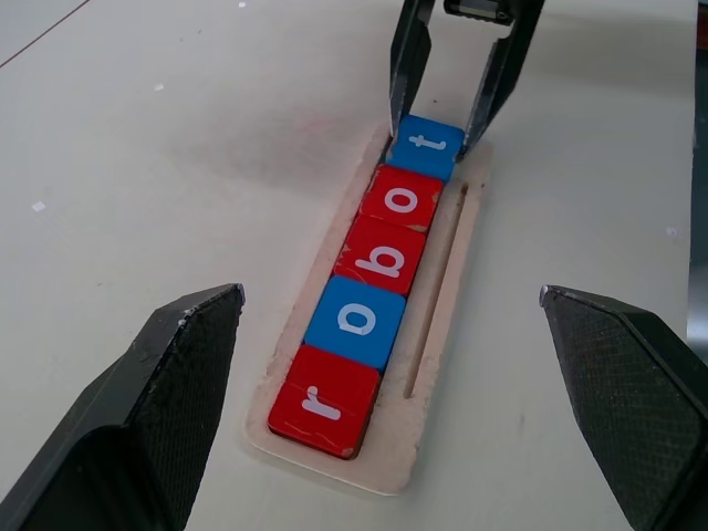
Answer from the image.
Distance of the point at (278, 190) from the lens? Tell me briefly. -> Depth: 21.3 centimeters.
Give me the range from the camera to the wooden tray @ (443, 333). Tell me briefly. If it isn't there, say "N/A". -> Close to 16.9 centimeters.
